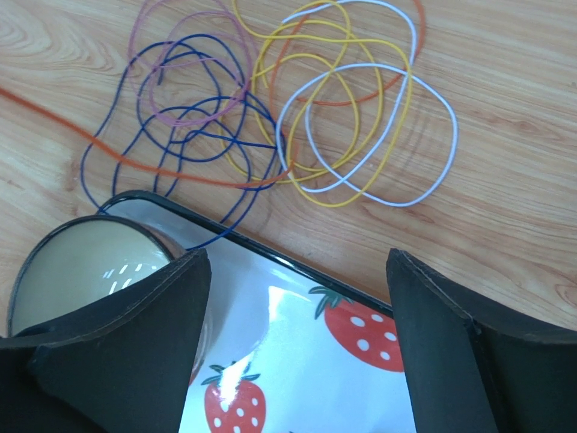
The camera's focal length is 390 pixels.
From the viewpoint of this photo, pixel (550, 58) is 23.5 centimetres away.
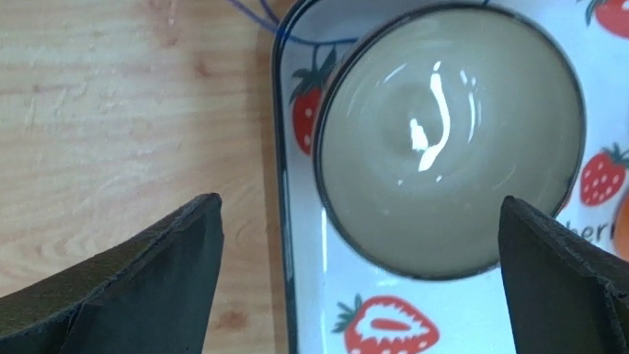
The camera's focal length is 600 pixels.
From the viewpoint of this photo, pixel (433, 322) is 36.7 centimetres away.
